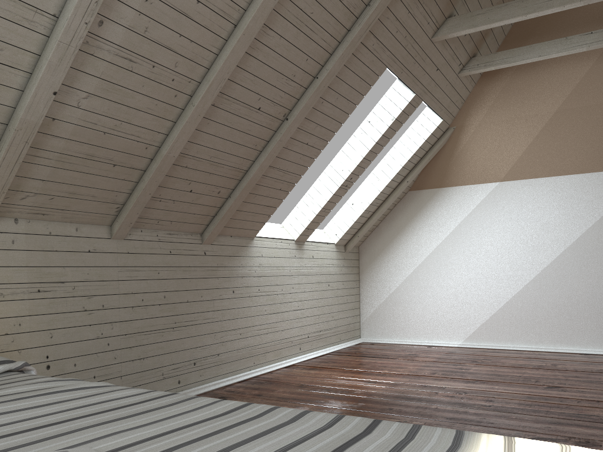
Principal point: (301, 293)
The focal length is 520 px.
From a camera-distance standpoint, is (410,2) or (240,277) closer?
(410,2)

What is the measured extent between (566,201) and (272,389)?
8.49 feet

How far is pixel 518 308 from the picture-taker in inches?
156

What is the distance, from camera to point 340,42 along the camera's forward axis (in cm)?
234

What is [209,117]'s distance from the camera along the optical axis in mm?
2156

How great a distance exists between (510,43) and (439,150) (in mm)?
881

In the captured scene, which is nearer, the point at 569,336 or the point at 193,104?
the point at 193,104

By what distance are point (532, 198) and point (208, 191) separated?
2.57 meters

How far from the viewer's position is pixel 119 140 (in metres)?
1.94

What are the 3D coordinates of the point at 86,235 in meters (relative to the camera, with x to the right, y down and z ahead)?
(-0.90, -0.24, 2.16)

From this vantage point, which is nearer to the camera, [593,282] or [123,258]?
[123,258]

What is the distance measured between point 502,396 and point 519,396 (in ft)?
0.27

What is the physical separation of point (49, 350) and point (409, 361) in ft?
7.74

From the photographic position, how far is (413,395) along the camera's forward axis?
2606 millimetres

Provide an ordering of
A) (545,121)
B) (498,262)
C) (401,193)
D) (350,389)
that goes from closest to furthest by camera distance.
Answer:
(350,389) < (545,121) < (498,262) < (401,193)

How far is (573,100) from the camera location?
3434mm

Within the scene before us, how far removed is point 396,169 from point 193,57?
231 centimetres

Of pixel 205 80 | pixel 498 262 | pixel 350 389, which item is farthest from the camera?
pixel 498 262

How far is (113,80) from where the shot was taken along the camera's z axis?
1733mm

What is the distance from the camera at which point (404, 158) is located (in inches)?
152

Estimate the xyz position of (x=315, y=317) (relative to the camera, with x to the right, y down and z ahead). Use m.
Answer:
(0.10, 0.18, 3.90)

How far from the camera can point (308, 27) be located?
2.13 meters

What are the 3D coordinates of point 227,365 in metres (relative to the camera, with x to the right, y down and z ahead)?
(-0.43, 0.41, 2.98)
